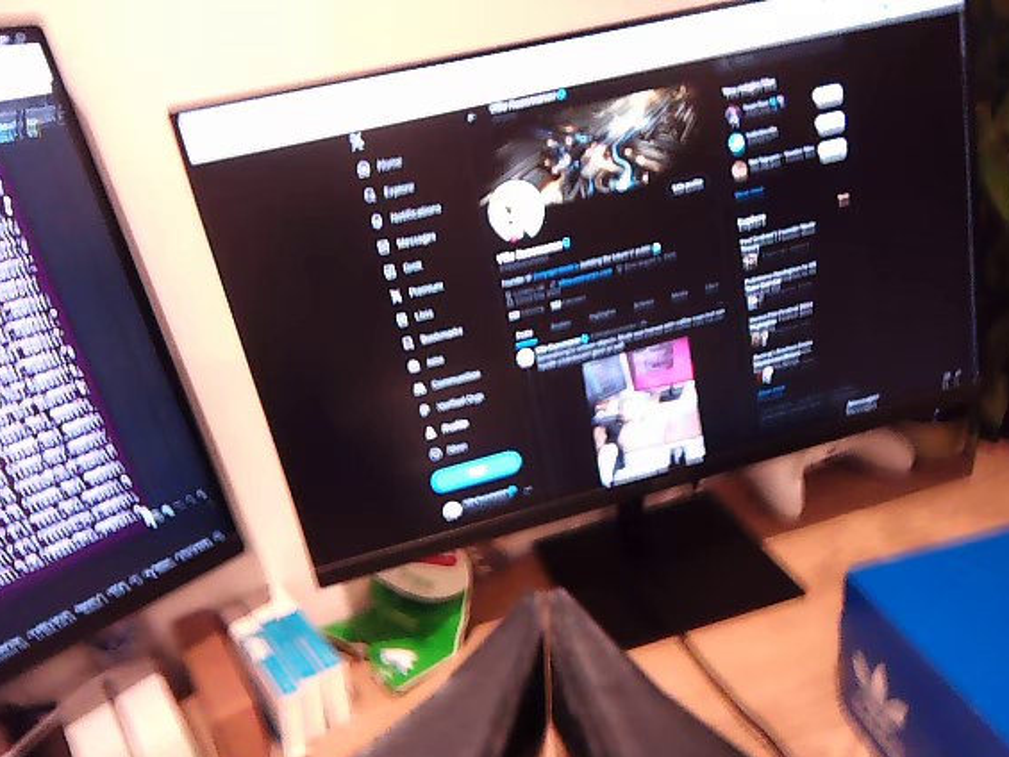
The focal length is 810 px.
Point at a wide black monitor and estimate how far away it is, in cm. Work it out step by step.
Pixel: (593, 268)
Edges: (245, 351), (968, 143)
Apparent size = sqrt((968 - 245)^2 + (351 - 143)^2) = 752 px
Actual size ≈ 53.2 cm
Distance = focal length * actual size / apparent size = 810 * 53.2 / 752 = 57.3 cm
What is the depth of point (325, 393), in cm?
54.1
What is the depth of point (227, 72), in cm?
56.0
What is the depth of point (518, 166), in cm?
53.0
